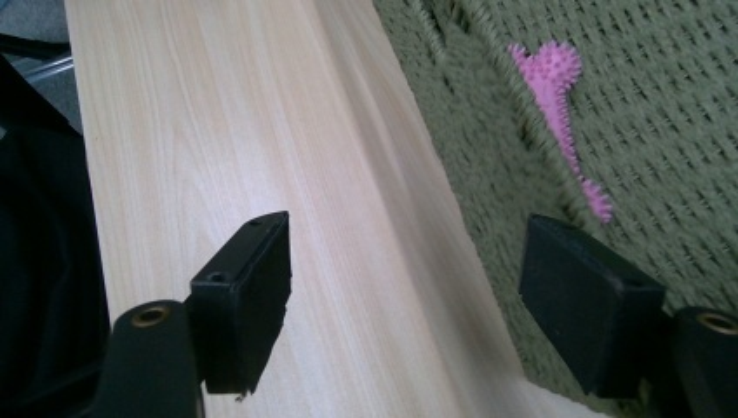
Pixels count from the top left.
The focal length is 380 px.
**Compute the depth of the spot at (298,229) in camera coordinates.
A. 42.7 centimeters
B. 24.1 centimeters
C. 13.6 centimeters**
B

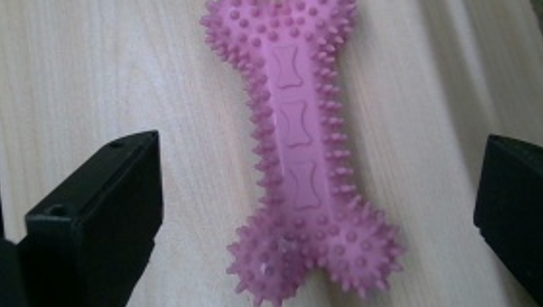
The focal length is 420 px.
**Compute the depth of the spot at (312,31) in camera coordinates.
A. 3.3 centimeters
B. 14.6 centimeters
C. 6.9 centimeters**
B

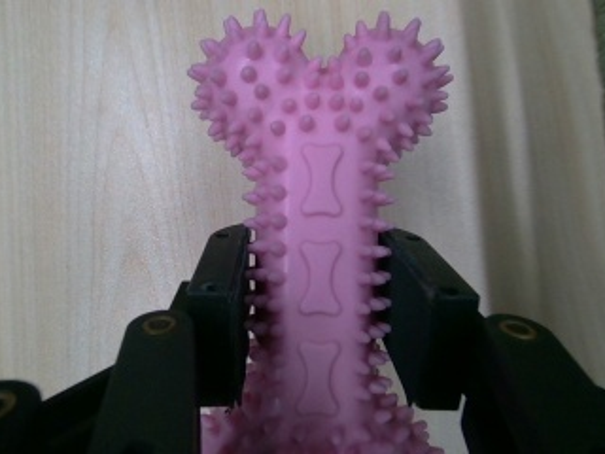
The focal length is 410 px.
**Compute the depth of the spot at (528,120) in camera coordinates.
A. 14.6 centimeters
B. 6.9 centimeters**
A

